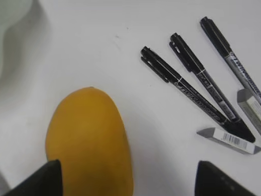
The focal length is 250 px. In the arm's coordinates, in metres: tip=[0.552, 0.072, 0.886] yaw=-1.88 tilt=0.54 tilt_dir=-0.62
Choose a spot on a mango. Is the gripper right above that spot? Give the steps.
Mango: pixel (90, 161)
Going straight down, the gripper lands at: (110, 172)
Gap right in the picture ≈ -0.015 m
Gap up in the picture ≈ 0.007 m
Picture right, in the arm's axes = (cos(yaw), sin(yaw)) = (cos(-1.88), sin(-1.88)) = (-0.304, -0.953)
Picture up, in the arm's axes = (-sin(yaw), cos(yaw)) = (0.953, -0.304)
Move = gap right × picture right + gap up × picture up = -0.015 × (-0.304, -0.953) + 0.007 × (0.953, -0.304) = (0.011, 0.012) m
New position = tip + move = (0.552, 0.072) + (0.011, 0.012) = (0.563, 0.084) m
Length of the move = √(0.011² + 0.012²) = 0.016 m
Lined up (within 0.02 m)? 0.016 < 0.02, so yes
